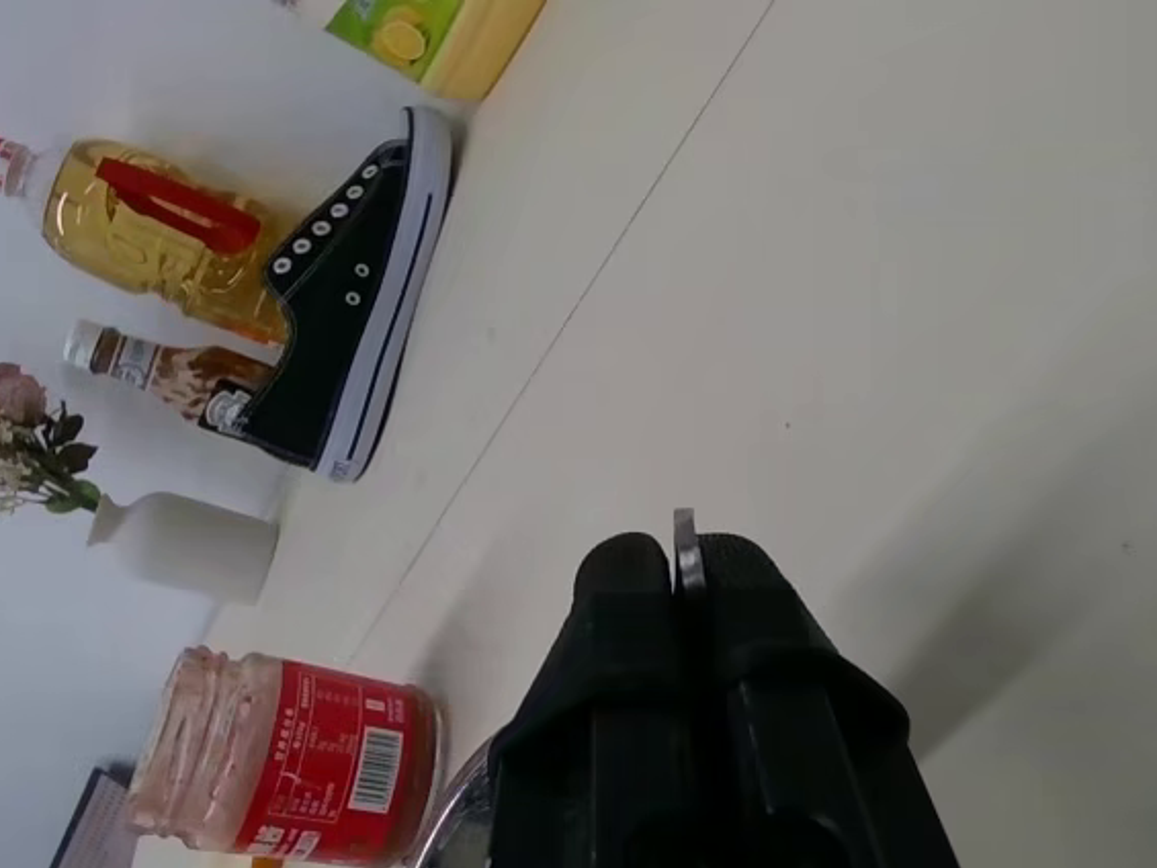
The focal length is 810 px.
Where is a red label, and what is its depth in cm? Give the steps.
Pixel: (334, 783)
Opposite edges: (311, 857), (354, 676)
Span in the image = sqrt((354 - 311)^2 + (857 - 676)^2) = 186 px
Physical span: about 5.3 cm
Distance = focal length * physical span / span in the image = 810 * 5.3 / 186 = 23.1 cm
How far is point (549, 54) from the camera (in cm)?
43.1
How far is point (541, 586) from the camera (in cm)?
23.5
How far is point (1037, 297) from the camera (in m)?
0.121
